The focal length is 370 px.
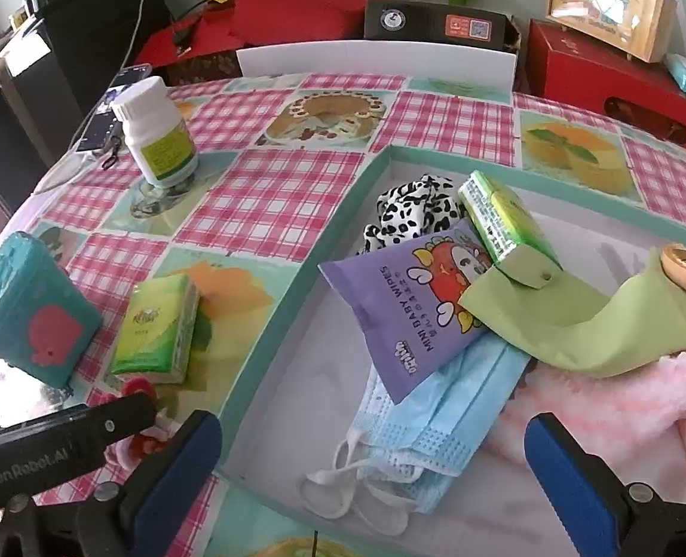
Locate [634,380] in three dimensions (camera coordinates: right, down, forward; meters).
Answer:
(0.130, 0.044, 0.121)

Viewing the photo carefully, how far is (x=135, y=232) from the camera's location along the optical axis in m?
0.285

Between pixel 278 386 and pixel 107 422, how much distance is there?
0.088 m

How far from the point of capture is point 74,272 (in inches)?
10.77

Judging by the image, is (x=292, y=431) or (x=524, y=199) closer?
(x=292, y=431)

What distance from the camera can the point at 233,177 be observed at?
30.9cm

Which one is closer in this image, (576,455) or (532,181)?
(576,455)

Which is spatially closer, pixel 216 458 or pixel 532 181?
pixel 216 458

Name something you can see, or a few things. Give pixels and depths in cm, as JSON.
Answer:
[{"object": "cow-print cloth", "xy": [412, 214], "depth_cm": 19.2}, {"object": "blue face mask", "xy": [423, 429], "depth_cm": 13.1}, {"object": "black box", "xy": [435, 24], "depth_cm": 37.4}, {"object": "pink fluffy cloth", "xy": [662, 393], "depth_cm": 10.8}, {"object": "shallow teal-rimmed tray", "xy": [298, 296], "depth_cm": 19.0}, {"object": "green pouch", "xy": [572, 320], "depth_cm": 17.2}]

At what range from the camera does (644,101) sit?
0.333 meters

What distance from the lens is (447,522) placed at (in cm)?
12.9

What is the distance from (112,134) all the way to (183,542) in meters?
0.499

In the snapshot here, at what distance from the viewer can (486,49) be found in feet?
1.228

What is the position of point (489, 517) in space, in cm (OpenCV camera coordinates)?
(6.3, 10.5, 12.7)

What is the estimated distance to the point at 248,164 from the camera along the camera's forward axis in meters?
0.317

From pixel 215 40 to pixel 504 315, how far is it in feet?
2.083

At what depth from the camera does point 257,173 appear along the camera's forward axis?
12.09 inches

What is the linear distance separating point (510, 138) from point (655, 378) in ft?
0.817
